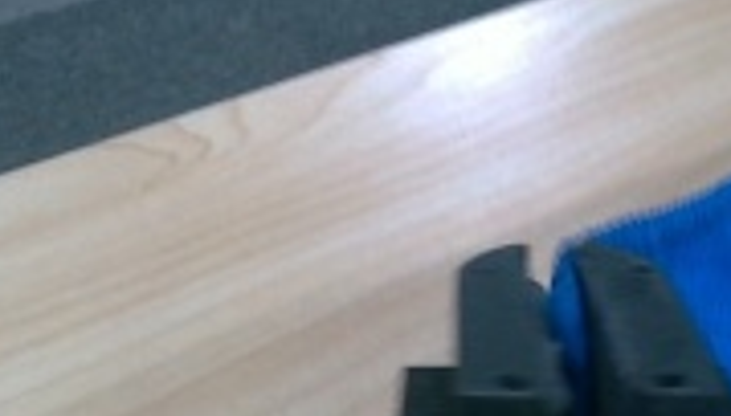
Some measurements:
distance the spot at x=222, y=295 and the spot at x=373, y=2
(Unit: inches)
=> 44.3 in
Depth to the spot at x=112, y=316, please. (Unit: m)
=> 0.253 m
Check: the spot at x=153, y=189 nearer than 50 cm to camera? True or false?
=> true
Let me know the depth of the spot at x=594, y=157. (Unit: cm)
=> 29.5 cm
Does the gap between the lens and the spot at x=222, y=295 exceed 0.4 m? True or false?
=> false
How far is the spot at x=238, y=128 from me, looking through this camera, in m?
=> 0.304 m
